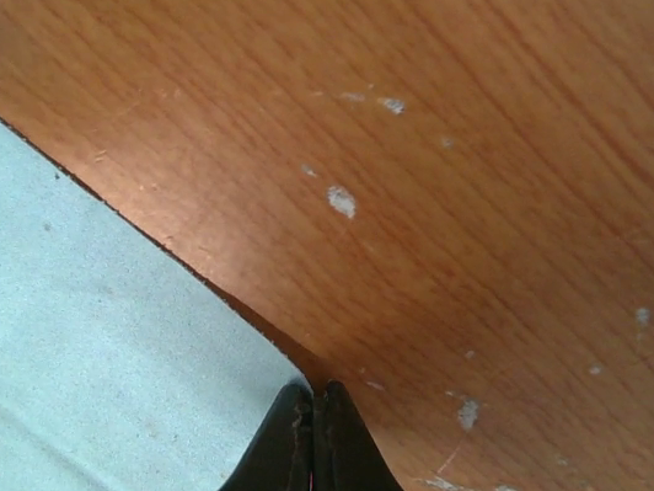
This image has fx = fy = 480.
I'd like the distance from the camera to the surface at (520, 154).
Approximately 8.0 centimetres.
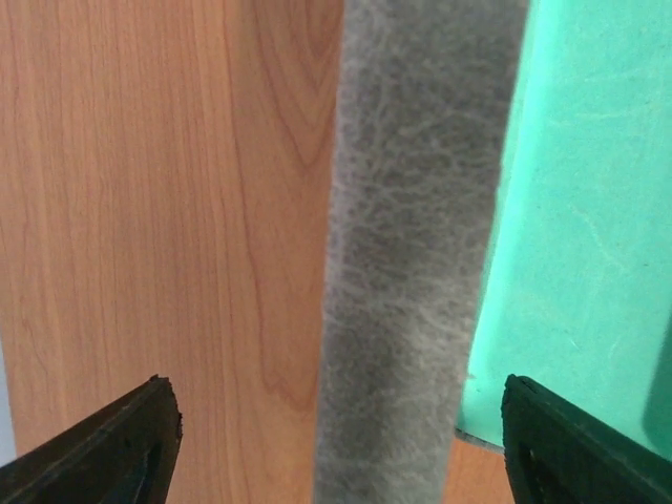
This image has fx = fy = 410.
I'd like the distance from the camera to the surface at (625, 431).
Approximately 11.2 centimetres.
